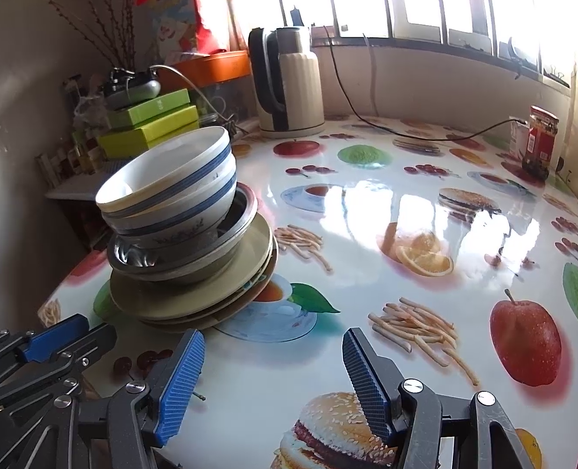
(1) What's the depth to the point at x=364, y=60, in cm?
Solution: The camera is 56 centimetres from the point at x=364, y=60.
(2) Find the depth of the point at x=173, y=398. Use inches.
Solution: That's 3 inches.
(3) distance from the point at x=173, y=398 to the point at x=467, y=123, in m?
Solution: My estimate is 0.77 metres.
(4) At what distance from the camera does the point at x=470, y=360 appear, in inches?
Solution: I'd say 5 inches.
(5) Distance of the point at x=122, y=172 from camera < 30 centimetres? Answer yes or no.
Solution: yes
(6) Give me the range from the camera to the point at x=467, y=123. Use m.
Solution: 0.53 metres.
